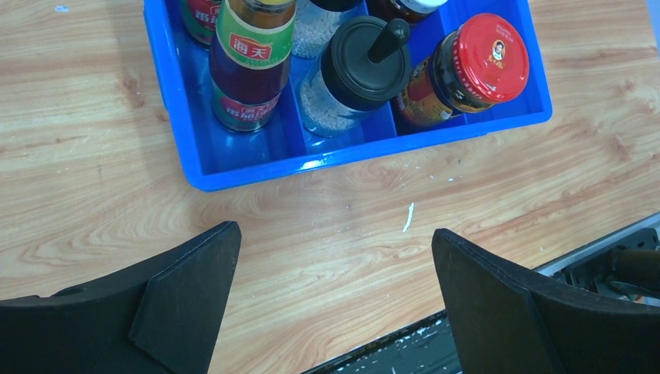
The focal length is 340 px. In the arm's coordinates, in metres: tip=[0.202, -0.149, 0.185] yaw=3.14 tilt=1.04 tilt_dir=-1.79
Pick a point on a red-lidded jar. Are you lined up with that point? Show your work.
Red-lidded jar: pixel (471, 77)
Going straight down, the gripper lands at: (271, 232)
Offset right in the picture ~ 0.109 m
Offset up in the picture ~ 0.107 m
Picture right, in the arm's axes = (cos(yaw), sin(yaw)) = (cos(3.14), sin(3.14)) = (-1.000, 0.002)
Picture up, in the arm's axes = (-sin(yaw), cos(yaw)) = (-0.002, -1.000)
Move = offset right * picture right + offset up * picture up = 0.109 * (-1.000, 0.002) + 0.107 * (-0.002, -1.000) = (-0.109, -0.107) m
Target = tip + move = (0.202, -0.149) + (-0.109, -0.107) = (0.093, -0.256) m
Distance to move = sqrt((-0.109)**2 + (-0.107)**2) = 0.153 m
Lined up (within 0.02 m)? 0.153 >= 0.02, so no
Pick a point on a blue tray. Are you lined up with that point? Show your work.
Blue tray: pixel (227, 159)
Going straight down, the gripper lands at: (271, 232)
Offset right in the picture ~ -0.043 m
Offset up in the picture ~ 0.064 m
Picture right, in the arm's axes = (cos(yaw), sin(yaw)) = (cos(3.14), sin(3.14)) = (-1.000, 0.002)
Picture up, in the arm's axes = (-sin(yaw), cos(yaw)) = (-0.002, -1.000)
Move = offset right * picture right + offset up * picture up = -0.043 * (-1.000, 0.002) + 0.064 * (-0.002, -1.000) = (0.043, -0.064) m
Target = tip + move = (0.202, -0.149) + (0.043, -0.064) = (0.245, -0.213) m
Distance to move = sqrt(0.043**2 + (-0.064)**2) = 0.077 m
Lined up (within 0.02 m)? 0.077 >= 0.02, so no
